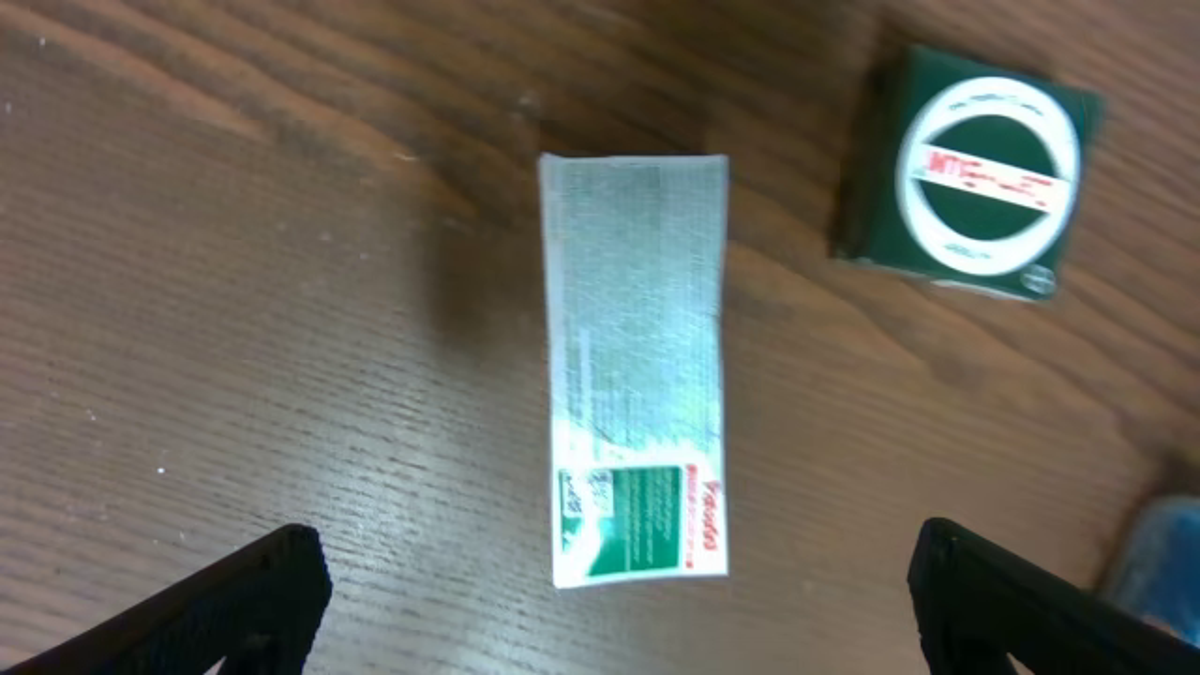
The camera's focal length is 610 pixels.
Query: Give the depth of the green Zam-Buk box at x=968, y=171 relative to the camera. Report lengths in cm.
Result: about 17.5 cm
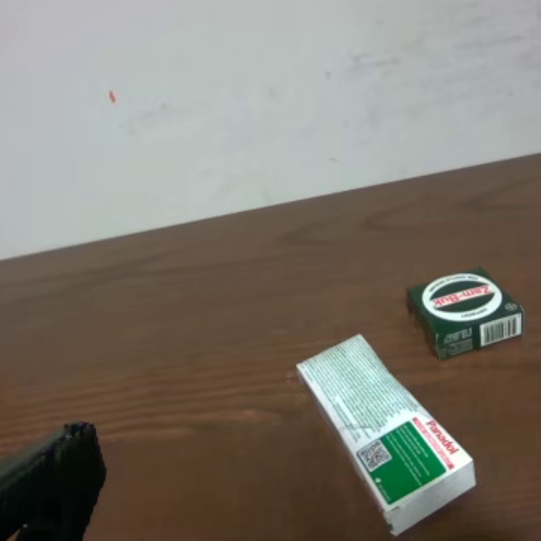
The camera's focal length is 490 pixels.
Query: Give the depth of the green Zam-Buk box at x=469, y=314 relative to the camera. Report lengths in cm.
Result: about 33.5 cm
